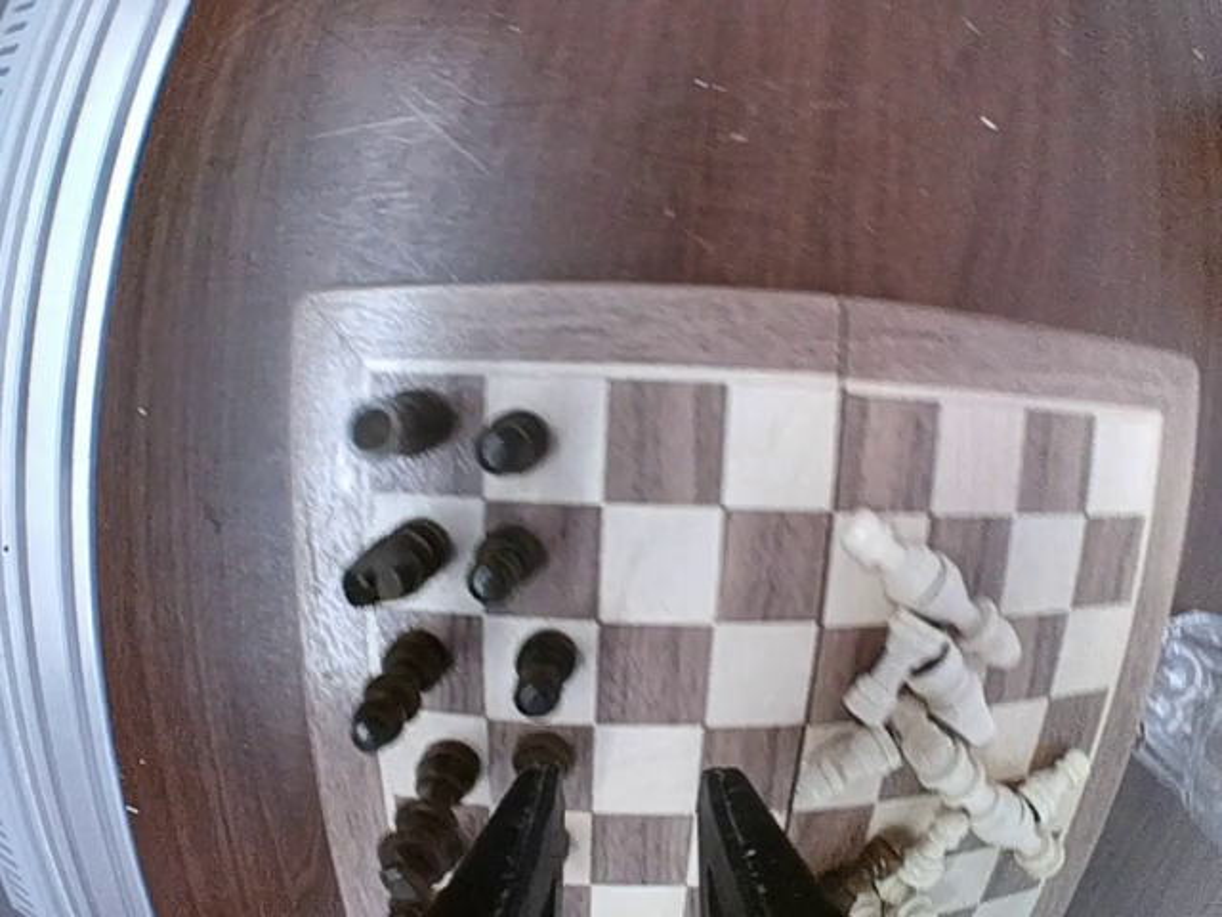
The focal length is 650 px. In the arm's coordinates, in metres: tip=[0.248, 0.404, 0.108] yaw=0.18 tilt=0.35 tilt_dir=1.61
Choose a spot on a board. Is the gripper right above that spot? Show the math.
Board: at (728, 421)
Spot straight below the gripper: (616, 646)
Error right in the picture ≈ 0.029 m
Error up in the picture ≈ 0.058 m
Picture right, in the arm's axes = (cos(yaw), sin(yaw)) = (cos(0.18), sin(0.18)) = (0.984, 0.179)
Picture up, in the arm's axes = (-sin(yaw), cos(yaw)) = (-0.179, 0.984)
Move = error right * picture right + error up * picture up = 0.029 * (0.984, 0.179) + 0.058 * (-0.179, 0.984) = (0.018, 0.062) m
Target = tip + move = (0.248, 0.404) + (0.018, 0.062) = (0.266, 0.466) m
Distance to move = sqrt(0.018^2 + 0.062^2) = 0.065 m
Lined up (within 0.02 m)? 0.065 >= 0.02, so no
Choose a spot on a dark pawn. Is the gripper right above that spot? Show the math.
Dark pawn: at (545, 667)
Spot straight below the gripper: (616, 646)
Error right in the picture ≈ -0.018 m
Error up in the picture ≈ 0.002 m
Picture right, in the arm's axes = (cos(yaw), sin(yaw)) = (cos(0.18), sin(0.18)) = (0.984, 0.179)
Picture up, in the arm's axes = (-sin(yaw), cos(yaw)) = (-0.179, 0.984)
Move = error right * picture right + error up * picture up = -0.018 * (0.984, 0.179) + 0.002 * (-0.179, 0.984) = (-0.018, -0.001) m
Target = tip + move = (0.248, 0.404) + (-0.018, -0.001) = (0.230, 0.403) m
Distance to move = sqrt((-0.018)^2 + (-0.001)^2) = 0.018 m
Lined up (within 0.02 m)? 0.018 < 0.02, so yes
